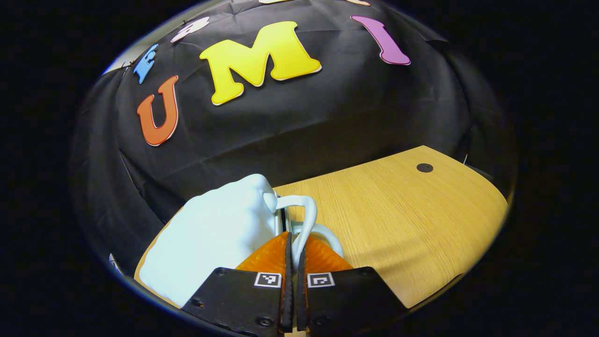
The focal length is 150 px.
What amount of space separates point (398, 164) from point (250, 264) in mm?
434

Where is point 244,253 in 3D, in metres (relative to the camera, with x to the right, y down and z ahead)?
(-0.045, 0.079, 0.100)

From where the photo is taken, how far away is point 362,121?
36.1cm

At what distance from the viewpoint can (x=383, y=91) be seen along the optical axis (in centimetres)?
31.5

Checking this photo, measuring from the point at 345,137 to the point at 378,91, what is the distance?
7.52 inches

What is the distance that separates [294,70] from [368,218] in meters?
0.420

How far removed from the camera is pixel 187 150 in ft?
1.322

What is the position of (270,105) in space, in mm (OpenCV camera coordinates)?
(-73, -190, 345)

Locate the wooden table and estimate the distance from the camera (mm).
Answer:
(398, 210), 224 mm

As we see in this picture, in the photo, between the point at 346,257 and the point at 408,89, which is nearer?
the point at 346,257

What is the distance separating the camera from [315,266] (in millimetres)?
80

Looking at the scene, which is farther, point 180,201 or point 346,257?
point 180,201

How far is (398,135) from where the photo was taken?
0.382m

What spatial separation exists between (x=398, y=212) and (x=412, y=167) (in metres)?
0.191

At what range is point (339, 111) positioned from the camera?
0.349 m

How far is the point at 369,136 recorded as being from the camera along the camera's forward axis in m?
0.386

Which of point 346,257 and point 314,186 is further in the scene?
point 314,186

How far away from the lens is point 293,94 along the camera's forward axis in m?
0.332

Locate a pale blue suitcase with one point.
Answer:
(210, 238)
